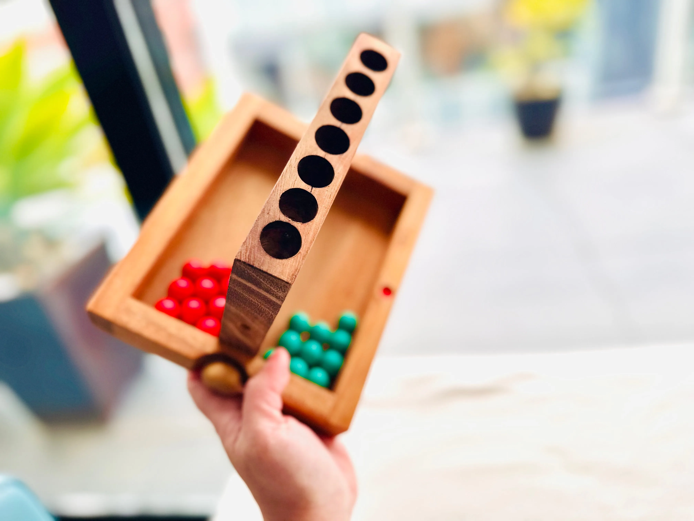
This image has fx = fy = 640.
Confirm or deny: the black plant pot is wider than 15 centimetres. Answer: Yes
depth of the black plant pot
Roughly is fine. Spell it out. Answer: Three hundred ninety-eight centimetres
